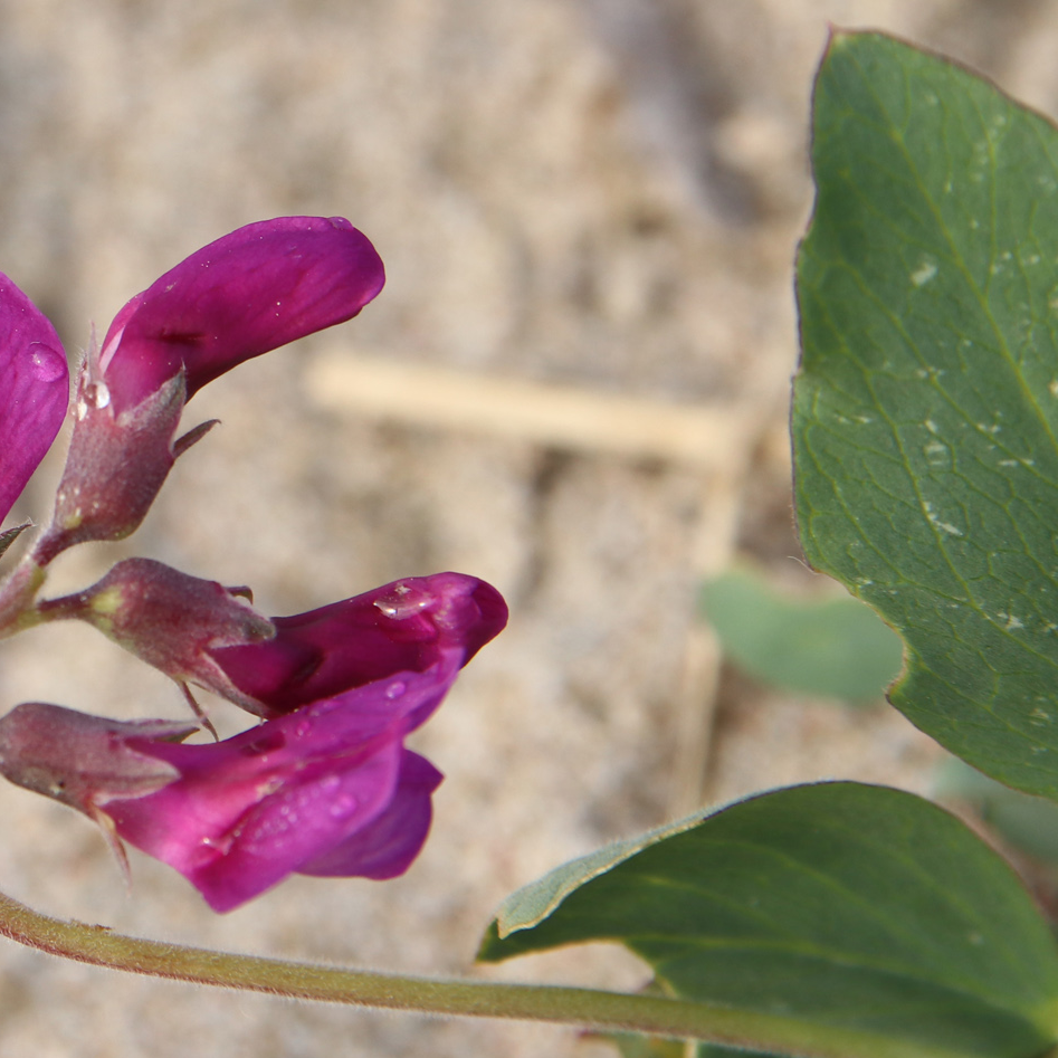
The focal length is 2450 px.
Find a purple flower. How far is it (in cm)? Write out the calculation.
Pixel: (318, 744)
Edge pixels: (184, 873), (484, 582)
Size in the image = √((484 − 184)² + (873 − 582)²) = 418 px
Physical size ≈ 2.2 cm
Distance = focal length × physical size ÷ size in the image = 2450 × 2.2 ÷ 418 = 12.9 cm
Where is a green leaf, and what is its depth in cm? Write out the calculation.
Pixel: (802, 640)
Edge pixels: (701, 601), (898, 673)
Size in the image = √((898 − 701)² + (673 − 601)²) = 210 px
Physical size ≈ 1.9 cm
Distance = focal length × physical size ÷ size in the image = 2450 × 1.9 ÷ 210 = 22.2 cm
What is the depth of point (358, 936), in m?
0.215
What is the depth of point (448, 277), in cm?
27.0
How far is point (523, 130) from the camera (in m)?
0.281
